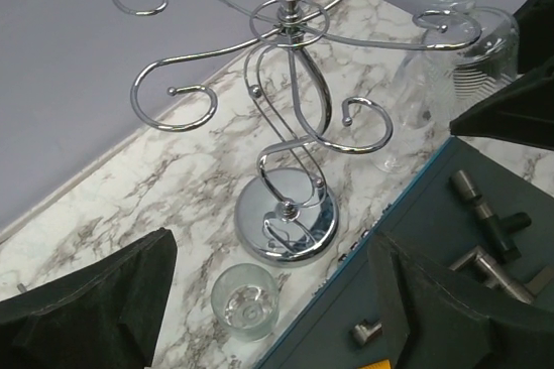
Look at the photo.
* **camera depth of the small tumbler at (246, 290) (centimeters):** 41.4
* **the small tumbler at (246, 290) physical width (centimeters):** 7.2
